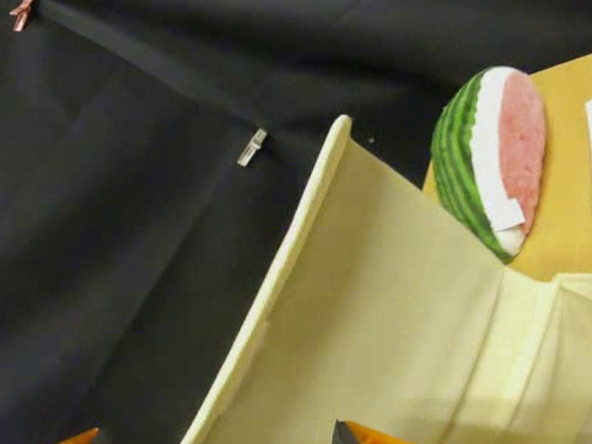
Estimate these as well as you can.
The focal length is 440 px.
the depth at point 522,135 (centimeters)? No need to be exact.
Around 50 centimeters.
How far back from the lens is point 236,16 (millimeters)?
Estimated at 846 millimeters.
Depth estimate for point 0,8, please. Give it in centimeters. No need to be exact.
Maybe 90 centimeters.
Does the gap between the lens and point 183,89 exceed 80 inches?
No.
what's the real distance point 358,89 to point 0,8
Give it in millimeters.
Approximately 1013 millimeters.
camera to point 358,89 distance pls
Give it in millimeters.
Point 358,89 sits about 944 millimeters away.
